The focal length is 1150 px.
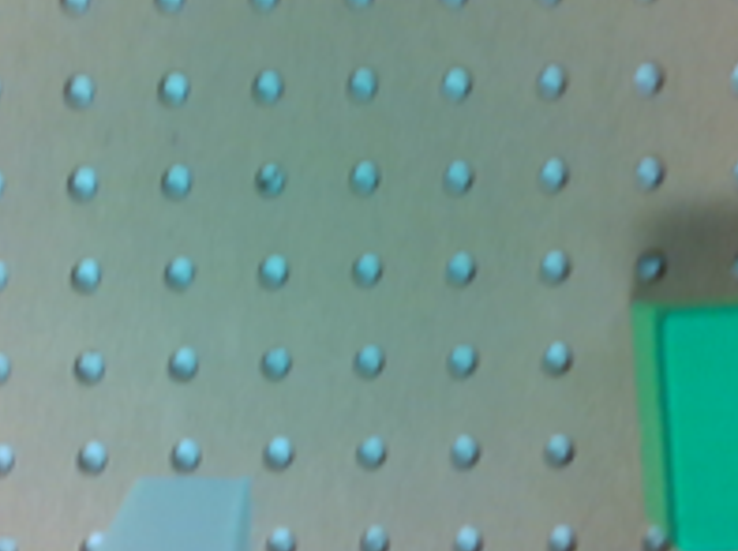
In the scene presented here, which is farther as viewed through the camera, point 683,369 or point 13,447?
point 13,447

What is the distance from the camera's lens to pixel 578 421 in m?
0.317

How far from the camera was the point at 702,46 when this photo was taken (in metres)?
0.309

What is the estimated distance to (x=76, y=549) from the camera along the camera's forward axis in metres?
0.314

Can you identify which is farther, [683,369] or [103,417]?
[103,417]

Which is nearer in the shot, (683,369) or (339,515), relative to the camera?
(683,369)

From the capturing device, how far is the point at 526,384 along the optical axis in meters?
0.316

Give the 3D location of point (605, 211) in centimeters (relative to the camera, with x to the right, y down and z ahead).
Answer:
(6.3, -1.7, 31.2)

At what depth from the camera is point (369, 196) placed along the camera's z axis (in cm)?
30.8

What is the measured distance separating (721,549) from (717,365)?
0.147 feet

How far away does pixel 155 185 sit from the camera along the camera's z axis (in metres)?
0.305

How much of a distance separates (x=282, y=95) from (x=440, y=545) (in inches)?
5.08

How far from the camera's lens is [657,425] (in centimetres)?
29.9

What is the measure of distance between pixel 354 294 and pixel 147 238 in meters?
0.058

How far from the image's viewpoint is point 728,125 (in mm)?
311

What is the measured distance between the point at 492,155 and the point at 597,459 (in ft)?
0.285

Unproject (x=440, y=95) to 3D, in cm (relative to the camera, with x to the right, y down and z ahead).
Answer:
(1.9, -4.8, 30.6)

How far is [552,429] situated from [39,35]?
0.174 meters

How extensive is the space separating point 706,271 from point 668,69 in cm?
5.5

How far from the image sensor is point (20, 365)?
30.9 cm

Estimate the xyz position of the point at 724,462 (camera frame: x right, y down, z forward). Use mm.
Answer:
(86, 45, 288)
